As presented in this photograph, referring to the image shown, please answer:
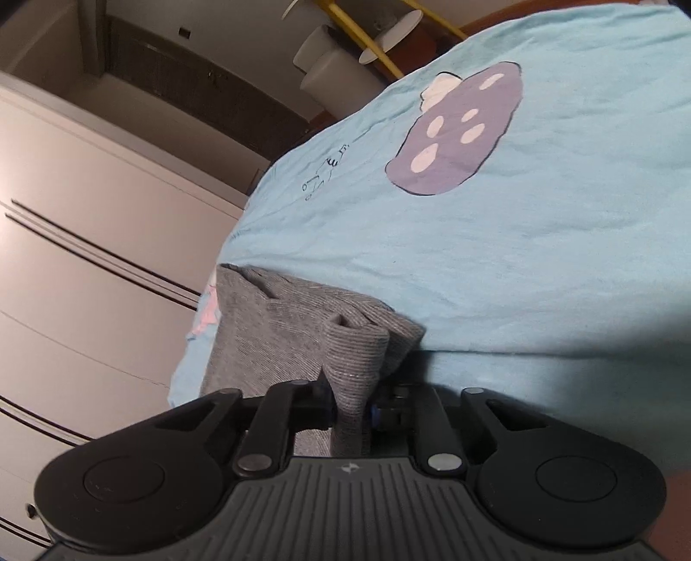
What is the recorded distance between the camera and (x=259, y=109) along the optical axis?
2.618 metres

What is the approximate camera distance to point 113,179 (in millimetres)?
1150

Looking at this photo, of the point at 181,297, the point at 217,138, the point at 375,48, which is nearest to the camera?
the point at 375,48

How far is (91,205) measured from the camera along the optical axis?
1099mm

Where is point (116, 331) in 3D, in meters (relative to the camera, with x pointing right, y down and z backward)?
(-1.119, 0.169, -1.253)

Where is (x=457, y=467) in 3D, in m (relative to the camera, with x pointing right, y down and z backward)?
(0.021, 0.034, -0.055)

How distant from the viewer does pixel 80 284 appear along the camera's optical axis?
1.119 metres

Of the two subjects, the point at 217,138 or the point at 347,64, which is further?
the point at 217,138

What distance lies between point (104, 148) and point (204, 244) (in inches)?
29.25

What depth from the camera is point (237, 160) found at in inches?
129.26

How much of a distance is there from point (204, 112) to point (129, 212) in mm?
2160

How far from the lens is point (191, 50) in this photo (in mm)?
1973

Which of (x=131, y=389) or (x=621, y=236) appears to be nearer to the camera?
(x=621, y=236)

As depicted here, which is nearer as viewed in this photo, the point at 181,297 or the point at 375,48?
the point at 375,48

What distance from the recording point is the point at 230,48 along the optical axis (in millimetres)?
1916

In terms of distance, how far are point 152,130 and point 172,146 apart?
0.328m

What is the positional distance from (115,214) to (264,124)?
209.6cm

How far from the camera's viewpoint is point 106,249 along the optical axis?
1184 mm

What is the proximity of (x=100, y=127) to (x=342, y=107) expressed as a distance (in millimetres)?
1345

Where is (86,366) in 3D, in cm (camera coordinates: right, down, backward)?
(-126.5, 33.7, -114.8)

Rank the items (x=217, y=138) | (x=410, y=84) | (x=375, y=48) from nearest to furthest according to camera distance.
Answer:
(x=410, y=84) → (x=375, y=48) → (x=217, y=138)

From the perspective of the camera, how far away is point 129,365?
1297 mm

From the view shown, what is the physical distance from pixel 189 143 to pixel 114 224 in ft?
7.623
